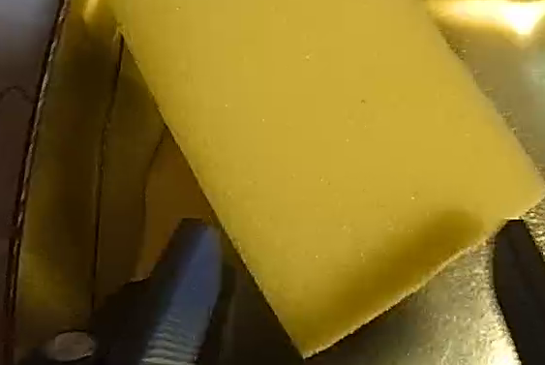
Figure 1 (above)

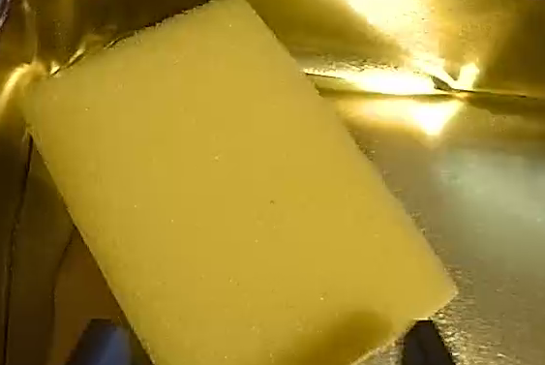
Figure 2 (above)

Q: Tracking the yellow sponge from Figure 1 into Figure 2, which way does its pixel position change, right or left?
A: Left
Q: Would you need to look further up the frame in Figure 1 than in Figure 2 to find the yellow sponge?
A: Yes
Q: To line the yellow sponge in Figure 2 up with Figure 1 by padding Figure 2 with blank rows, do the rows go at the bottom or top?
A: Bottom
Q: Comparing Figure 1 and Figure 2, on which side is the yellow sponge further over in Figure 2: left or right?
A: Left
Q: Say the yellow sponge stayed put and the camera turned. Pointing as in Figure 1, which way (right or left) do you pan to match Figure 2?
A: Right
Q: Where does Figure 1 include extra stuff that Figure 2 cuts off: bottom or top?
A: Bottom
